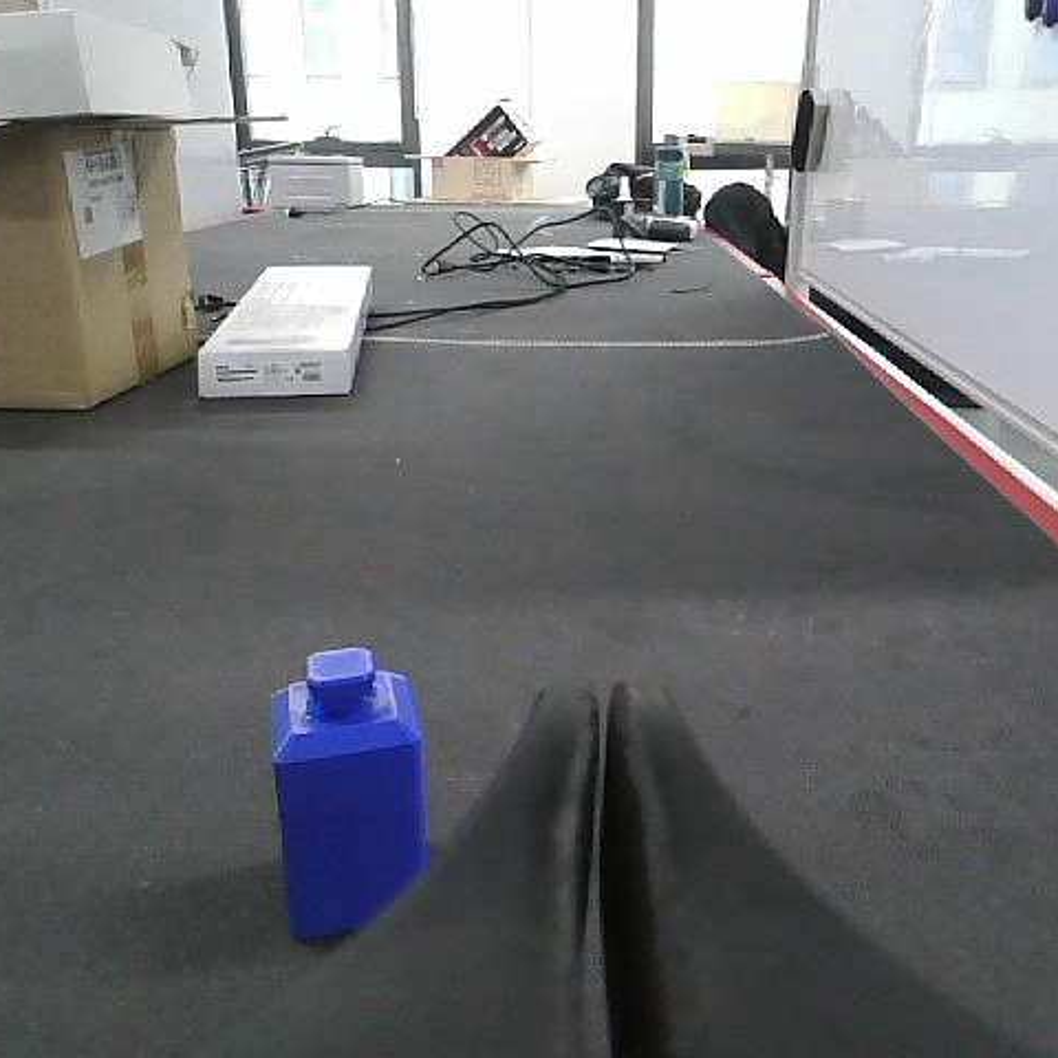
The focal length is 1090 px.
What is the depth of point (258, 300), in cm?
125.4
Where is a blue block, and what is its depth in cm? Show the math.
Pixel: (349, 748)
Edges: (279, 798), (424, 783)
Size in pixels = √((424 - 279)² + (798 - 783)²) = 146 px
Physical size ≈ 4.4 cm
Distance = focal length · physical size / size in pixels = 1090 · 4.4 / 146 = 32.8 cm
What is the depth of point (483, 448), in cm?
88.4
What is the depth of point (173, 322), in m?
1.13
